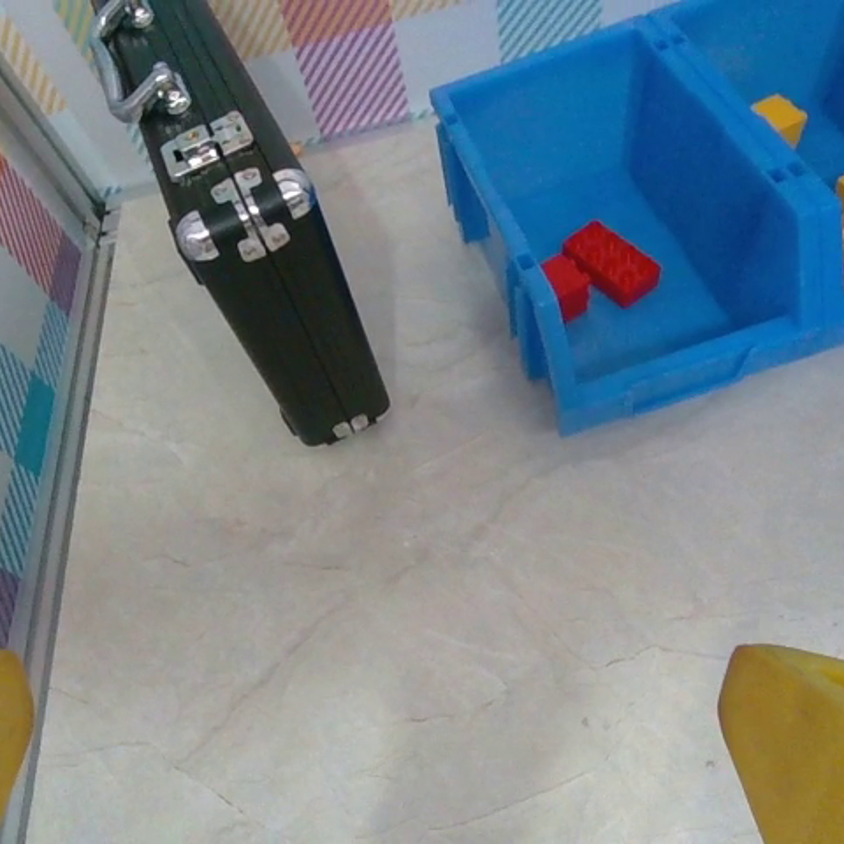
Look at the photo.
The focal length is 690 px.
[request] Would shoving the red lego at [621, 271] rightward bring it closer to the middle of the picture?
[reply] no
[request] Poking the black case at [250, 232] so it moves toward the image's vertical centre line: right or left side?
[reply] left
